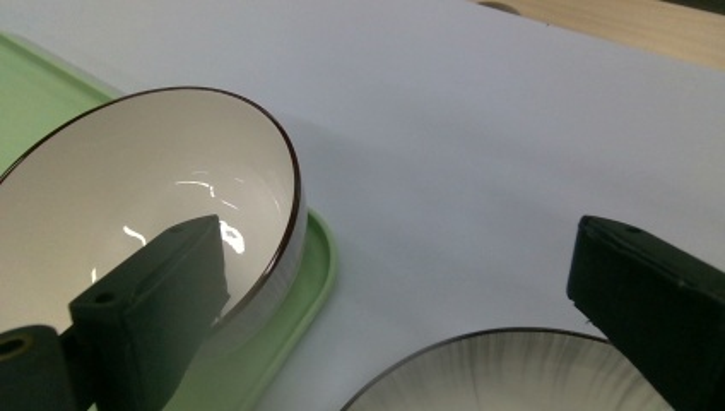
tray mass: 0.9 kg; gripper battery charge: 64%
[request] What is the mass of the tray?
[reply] 0.9 kg
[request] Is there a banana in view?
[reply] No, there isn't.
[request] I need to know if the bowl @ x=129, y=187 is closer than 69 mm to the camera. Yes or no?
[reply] no
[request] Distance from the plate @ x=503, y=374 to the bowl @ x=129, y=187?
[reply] About 177 mm.
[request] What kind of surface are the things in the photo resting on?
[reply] They rest on a plain, pale white or bluish-white surface.
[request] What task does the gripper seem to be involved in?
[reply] Handling or moving dishes
